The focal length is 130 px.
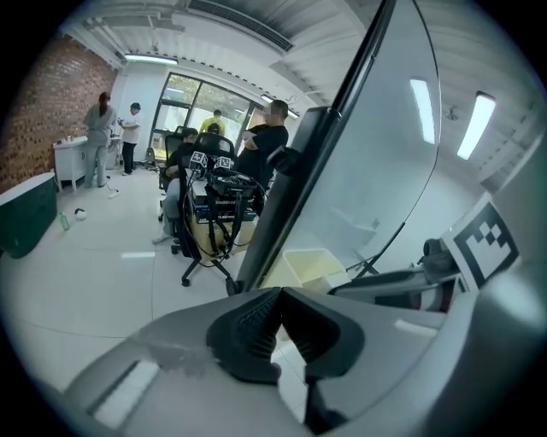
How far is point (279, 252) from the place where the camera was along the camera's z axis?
6.19 inches

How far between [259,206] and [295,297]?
710 mm

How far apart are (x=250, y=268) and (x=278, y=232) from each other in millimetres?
68

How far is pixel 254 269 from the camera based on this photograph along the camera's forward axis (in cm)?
16.2

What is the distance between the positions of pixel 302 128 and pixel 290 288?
0.462ft

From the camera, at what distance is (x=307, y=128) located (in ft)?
0.322

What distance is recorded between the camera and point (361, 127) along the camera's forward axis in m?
0.124

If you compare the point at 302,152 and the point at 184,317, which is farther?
the point at 302,152

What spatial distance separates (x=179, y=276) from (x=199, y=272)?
0.636ft

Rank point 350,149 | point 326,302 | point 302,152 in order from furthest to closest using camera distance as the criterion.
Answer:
1. point 350,149
2. point 302,152
3. point 326,302

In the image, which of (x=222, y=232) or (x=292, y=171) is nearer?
(x=292, y=171)

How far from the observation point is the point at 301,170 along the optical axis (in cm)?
11.0

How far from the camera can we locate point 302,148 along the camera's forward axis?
10.3cm

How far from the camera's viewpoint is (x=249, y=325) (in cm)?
6.2

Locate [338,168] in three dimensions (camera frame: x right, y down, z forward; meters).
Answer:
(0.081, -0.065, 0.147)

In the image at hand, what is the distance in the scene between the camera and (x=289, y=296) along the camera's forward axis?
0.091m

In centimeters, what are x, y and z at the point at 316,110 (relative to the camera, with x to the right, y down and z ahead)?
(3.7, -9.6, 9.0)
